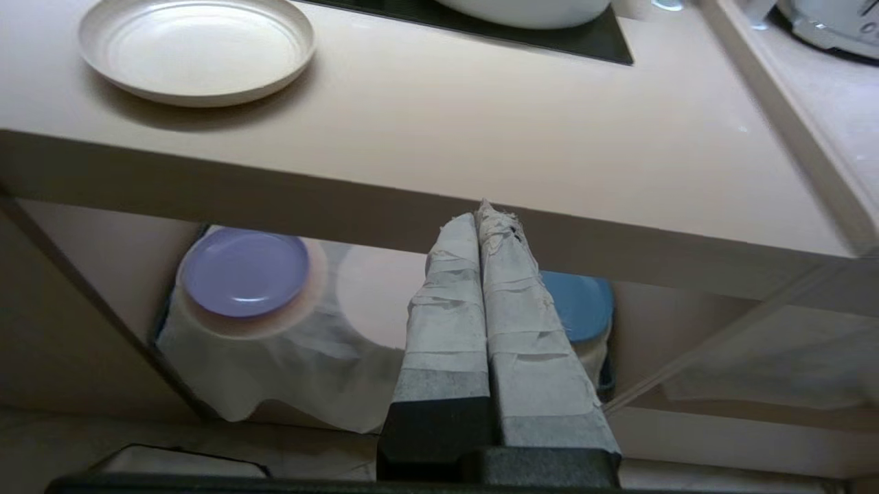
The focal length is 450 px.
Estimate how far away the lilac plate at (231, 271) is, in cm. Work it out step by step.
Physical span ≈ 19.6 cm
Opposite edges: (183, 266), (305, 281)
Span in the image = √((305 − 183)² + (281 − 266)²) = 123 px
Depth = focal length × physical span / span in the image = 450 × 19.6 / 123 = 71.7 cm
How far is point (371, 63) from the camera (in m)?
0.456
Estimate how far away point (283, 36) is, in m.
0.458
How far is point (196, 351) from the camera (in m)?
0.697
